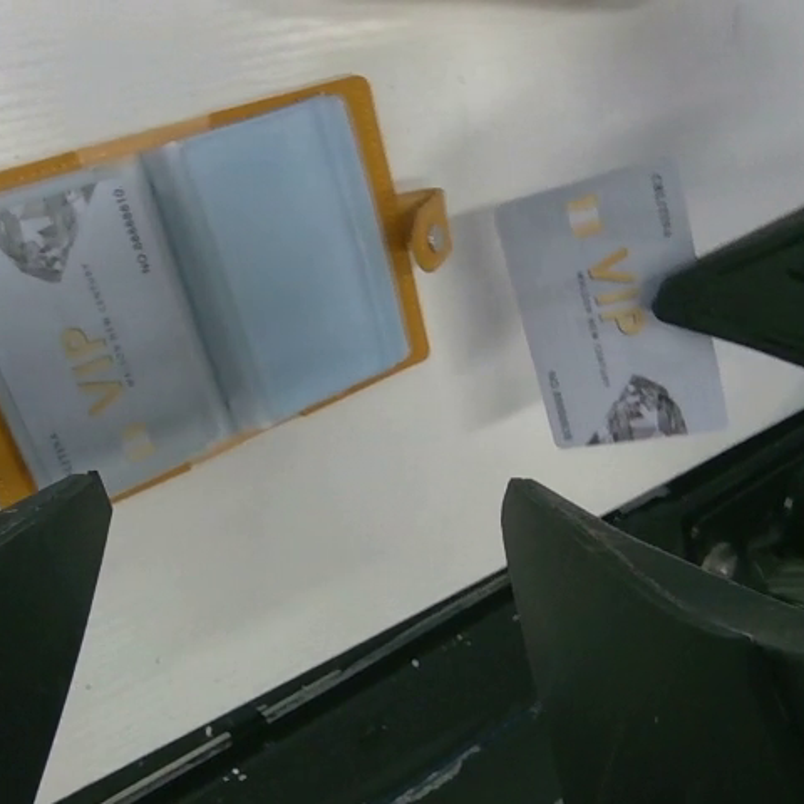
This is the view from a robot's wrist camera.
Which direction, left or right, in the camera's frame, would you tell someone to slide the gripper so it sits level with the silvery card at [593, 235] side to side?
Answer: Right
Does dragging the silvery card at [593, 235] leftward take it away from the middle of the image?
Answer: No
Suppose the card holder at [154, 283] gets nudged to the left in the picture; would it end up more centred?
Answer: No
